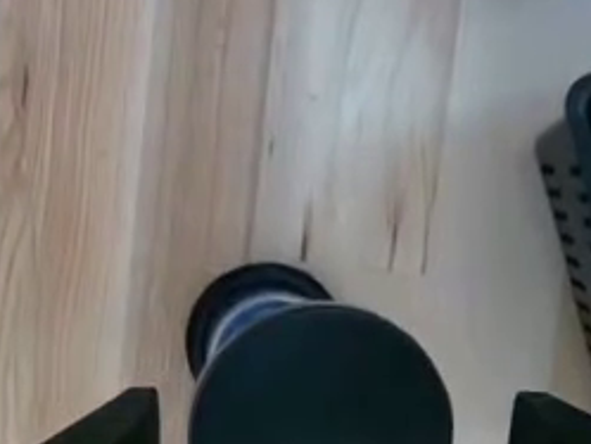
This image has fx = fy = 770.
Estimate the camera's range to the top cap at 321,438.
I'd say 0.129 m.
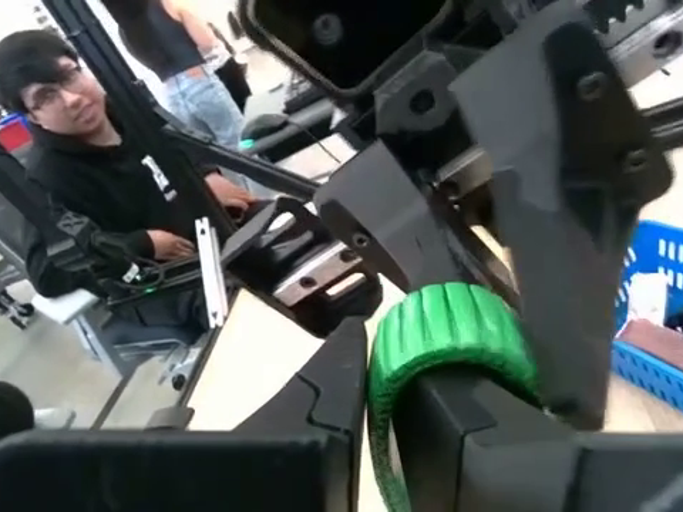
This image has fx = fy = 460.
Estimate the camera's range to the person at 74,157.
I'd say 1.202 m.
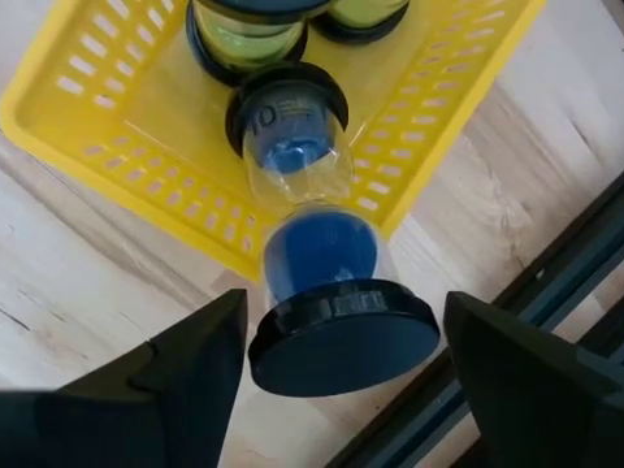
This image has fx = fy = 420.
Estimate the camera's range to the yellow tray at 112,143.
I'd say 0.142 m.
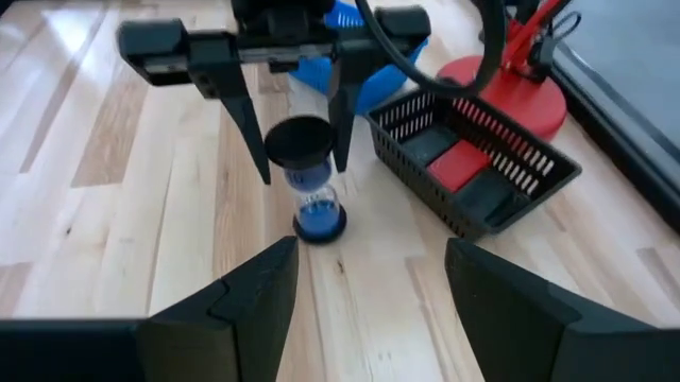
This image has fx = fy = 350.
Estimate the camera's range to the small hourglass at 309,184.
I'd say 0.230 m.
